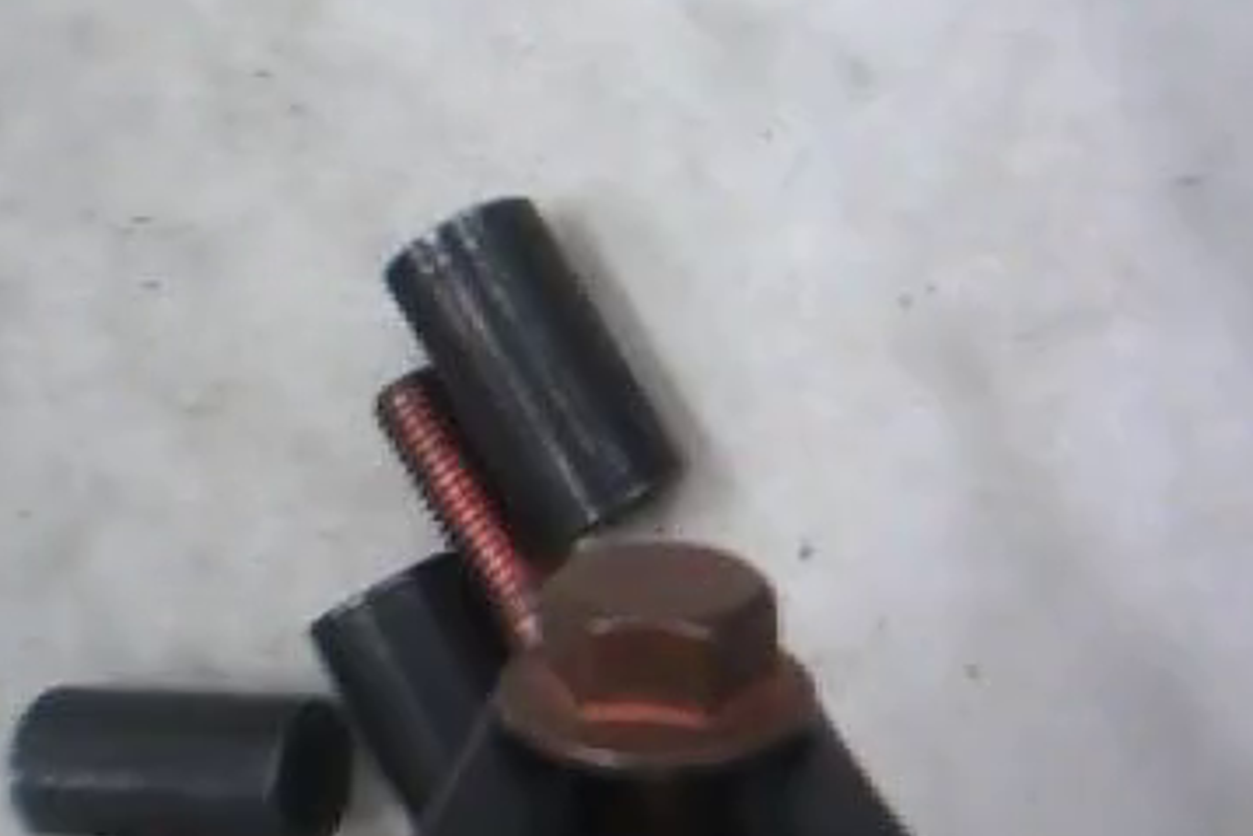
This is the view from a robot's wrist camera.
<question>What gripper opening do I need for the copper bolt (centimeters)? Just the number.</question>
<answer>1.8</answer>
